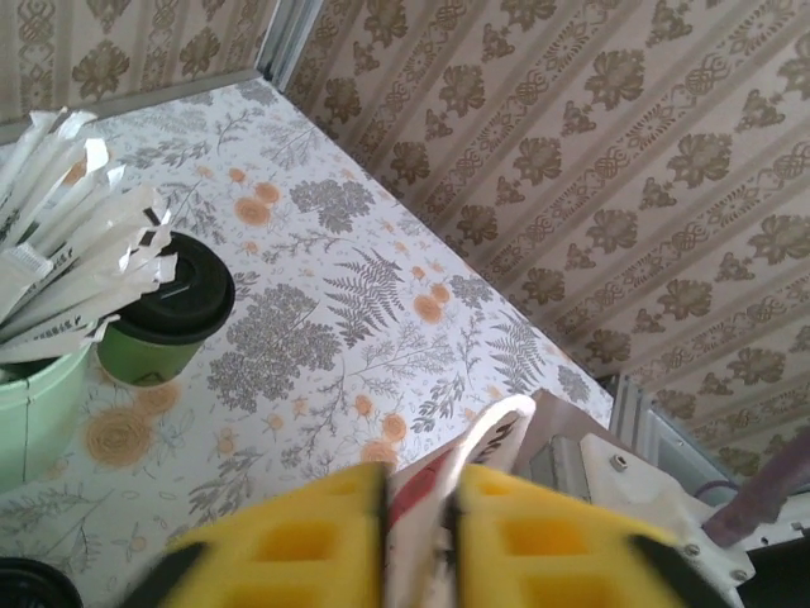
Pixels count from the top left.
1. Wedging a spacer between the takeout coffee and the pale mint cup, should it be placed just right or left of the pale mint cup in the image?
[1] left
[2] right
[2]
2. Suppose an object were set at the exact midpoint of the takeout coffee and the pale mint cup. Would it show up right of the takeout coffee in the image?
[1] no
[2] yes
[1]
